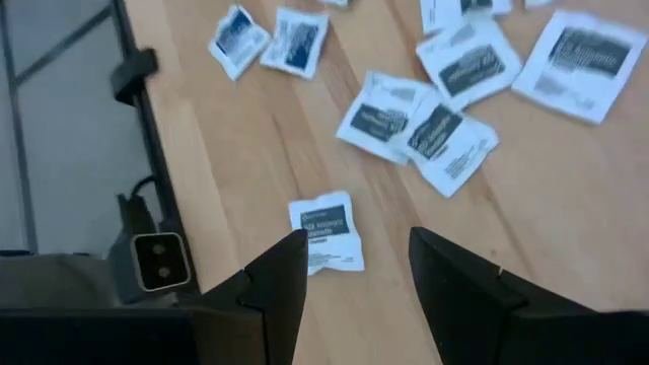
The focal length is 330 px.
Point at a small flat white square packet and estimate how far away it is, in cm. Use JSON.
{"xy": [327, 232], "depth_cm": 23.1}
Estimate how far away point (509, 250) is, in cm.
19.2
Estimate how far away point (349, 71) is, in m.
0.241
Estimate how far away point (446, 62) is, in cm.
21.5
